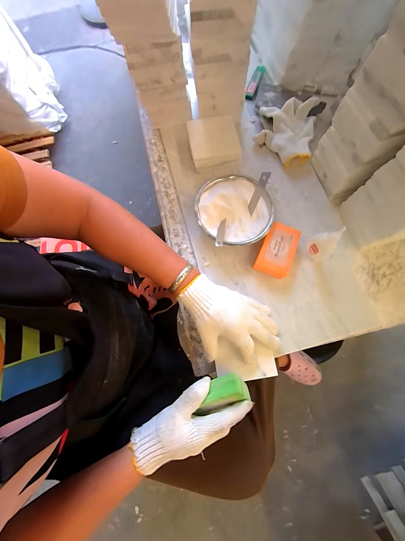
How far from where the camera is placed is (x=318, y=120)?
45.6 centimetres

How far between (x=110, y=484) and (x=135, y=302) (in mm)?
276

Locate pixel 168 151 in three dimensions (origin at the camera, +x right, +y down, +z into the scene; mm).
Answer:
(-81, -283, 458)

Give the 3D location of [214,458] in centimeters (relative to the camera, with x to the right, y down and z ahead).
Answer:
(2.1, 34.3, 35.2)

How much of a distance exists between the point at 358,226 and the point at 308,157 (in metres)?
0.180

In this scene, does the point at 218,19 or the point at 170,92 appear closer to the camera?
the point at 218,19

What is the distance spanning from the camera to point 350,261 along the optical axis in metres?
0.377

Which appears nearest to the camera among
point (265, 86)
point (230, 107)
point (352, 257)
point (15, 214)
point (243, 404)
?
point (15, 214)

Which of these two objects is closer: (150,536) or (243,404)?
(243,404)

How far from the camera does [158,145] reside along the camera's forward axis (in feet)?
1.531

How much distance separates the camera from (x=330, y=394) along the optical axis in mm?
1049

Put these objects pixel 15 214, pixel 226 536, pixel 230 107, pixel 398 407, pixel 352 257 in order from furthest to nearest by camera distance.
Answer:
pixel 398 407 > pixel 226 536 > pixel 230 107 > pixel 352 257 > pixel 15 214

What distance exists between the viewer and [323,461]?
969 mm

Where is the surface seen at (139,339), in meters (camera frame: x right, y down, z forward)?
(-0.135, 0.149, 0.415)

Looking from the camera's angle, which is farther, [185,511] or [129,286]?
[185,511]

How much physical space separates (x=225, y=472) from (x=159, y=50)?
743mm

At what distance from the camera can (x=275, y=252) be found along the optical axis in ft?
1.158

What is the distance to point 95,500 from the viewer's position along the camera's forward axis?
9.58 inches

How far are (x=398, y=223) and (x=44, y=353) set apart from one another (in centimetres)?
50.4

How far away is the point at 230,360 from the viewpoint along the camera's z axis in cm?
33.2

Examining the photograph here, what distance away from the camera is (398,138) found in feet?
0.949

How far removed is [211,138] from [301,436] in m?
1.425

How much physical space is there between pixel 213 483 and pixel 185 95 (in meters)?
0.745
